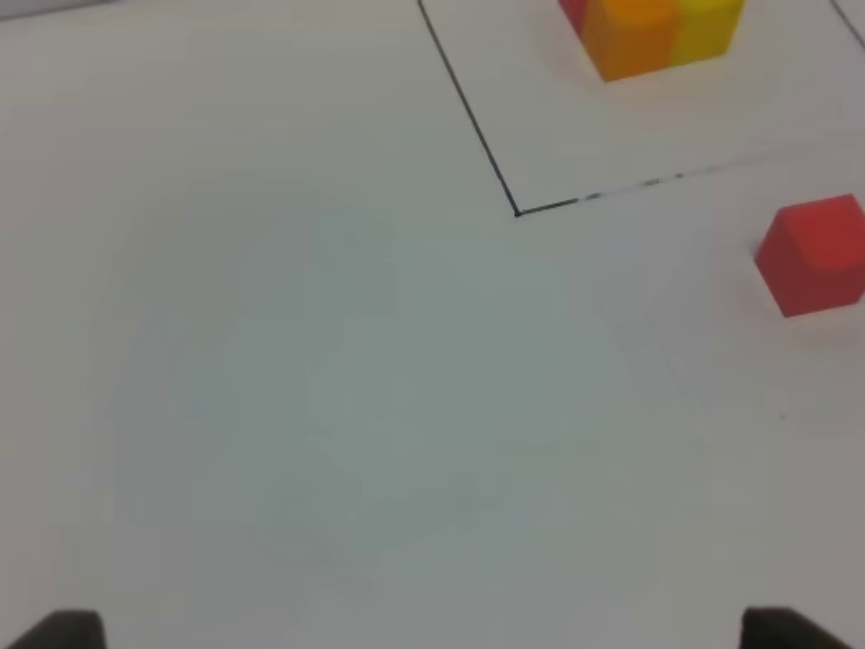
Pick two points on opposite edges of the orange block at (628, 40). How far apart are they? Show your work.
Physical span: about 5.2 cm
Opposite edges: (584, 40), (675, 40)
Span in the image = 675 - 584 = 91 px
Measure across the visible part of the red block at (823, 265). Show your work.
Physical span: about 5.1 cm
Opposite edges: (810, 204), (832, 306)
Span in the image = sqrt((832 - 810)^2 + (306 - 204)^2) = 104 px
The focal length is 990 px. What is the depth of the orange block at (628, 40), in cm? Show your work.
Depth = focal length * physical span / span in the image = 990 * 5.2 / 91 = 56.6 cm
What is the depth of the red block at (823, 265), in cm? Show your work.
Depth = focal length * physical span / span in the image = 990 * 5.1 / 104 = 48.5 cm
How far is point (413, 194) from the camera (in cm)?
53.8
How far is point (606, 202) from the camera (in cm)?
53.4
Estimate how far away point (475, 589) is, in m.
0.423
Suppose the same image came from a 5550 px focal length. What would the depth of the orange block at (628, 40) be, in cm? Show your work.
Depth = focal length * physical span / span in the image = 5550 * 5.2 / 91 = 317.1 cm
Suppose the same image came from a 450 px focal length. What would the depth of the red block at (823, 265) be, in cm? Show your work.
Depth = focal length * physical span / span in the image = 450 * 5.1 / 104 = 22.1 cm
